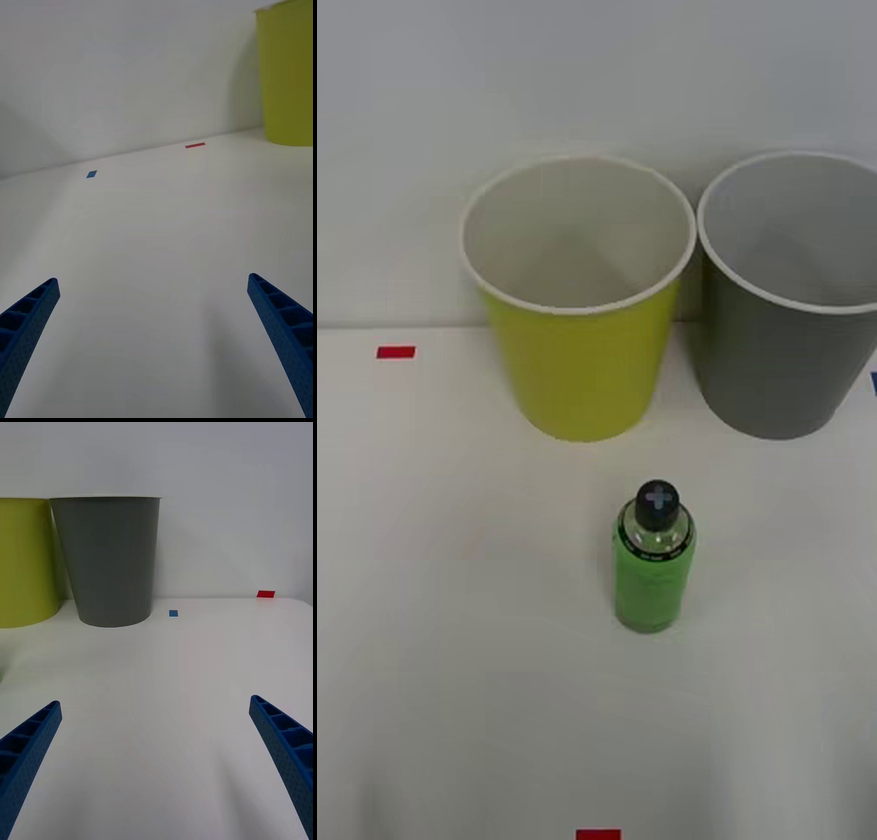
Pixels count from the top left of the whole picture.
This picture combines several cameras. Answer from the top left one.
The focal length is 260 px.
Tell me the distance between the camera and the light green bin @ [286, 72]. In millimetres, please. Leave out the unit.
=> 423
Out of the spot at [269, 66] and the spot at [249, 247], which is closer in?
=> spot at [249, 247]
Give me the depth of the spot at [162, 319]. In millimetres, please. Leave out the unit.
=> 223
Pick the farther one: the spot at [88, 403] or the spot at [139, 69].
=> spot at [139, 69]
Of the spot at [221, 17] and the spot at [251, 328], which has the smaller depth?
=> spot at [251, 328]
